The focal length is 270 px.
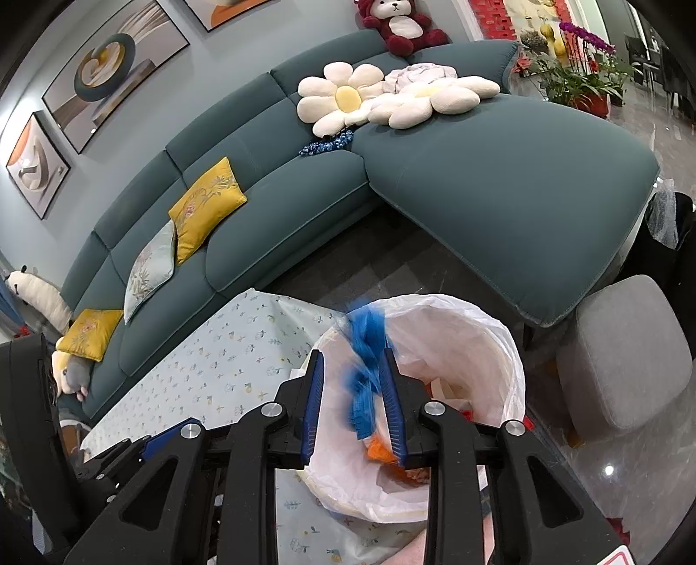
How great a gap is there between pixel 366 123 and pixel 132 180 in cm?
135.7

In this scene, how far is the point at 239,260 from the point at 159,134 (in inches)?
42.84

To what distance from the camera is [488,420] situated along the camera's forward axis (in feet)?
0.95

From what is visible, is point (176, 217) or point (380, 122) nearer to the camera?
point (380, 122)

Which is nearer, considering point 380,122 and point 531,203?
point 531,203

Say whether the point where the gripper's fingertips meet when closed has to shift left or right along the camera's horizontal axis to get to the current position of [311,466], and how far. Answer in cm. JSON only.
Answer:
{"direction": "left", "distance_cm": 4.1}

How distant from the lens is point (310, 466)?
240 mm

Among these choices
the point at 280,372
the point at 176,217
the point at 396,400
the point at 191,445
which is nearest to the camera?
the point at 191,445

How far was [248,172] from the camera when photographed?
117.7cm

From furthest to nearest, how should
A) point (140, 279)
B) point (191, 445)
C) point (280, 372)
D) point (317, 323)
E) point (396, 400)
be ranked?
point (140, 279) → point (317, 323) → point (280, 372) → point (396, 400) → point (191, 445)

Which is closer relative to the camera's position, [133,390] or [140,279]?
[133,390]

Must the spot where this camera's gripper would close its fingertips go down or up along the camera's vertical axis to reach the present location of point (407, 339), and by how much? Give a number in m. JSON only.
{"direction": "down", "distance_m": 0.025}

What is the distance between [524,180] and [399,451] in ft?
1.82

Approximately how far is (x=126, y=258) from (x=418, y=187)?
1.61 metres

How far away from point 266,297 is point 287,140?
3.336ft

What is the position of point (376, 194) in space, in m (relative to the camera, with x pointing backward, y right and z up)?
(-0.849, 0.088, 0.326)

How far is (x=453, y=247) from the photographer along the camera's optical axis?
1.787ft

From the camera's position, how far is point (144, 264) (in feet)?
3.20

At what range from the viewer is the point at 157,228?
1187 mm

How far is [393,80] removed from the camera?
1037mm

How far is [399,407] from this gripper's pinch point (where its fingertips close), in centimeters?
5.3

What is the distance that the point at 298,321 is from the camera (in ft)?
1.73

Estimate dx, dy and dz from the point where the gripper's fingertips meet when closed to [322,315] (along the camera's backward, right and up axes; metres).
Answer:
(-0.443, -0.058, -0.012)

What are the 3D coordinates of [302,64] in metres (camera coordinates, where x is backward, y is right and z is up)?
(-1.057, -0.255, 1.233)

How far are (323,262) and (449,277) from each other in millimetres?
577

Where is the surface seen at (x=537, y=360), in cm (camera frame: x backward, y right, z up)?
(-58.2, 50.3, -18.1)

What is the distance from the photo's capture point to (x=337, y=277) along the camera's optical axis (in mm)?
1126
